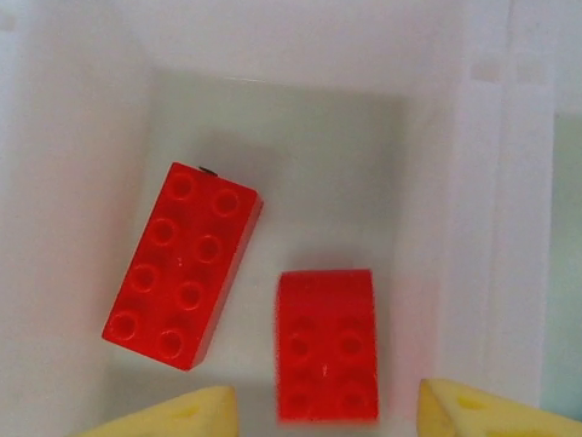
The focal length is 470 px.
The depth of the long red brick located at (183, 263) is 154 millimeters.
The long red brick located at (183, 263) is positioned to the gripper's left.
Measured along the approach axis, the fingertips are short of the short red brick located at (326, 343) by 50 millimeters.
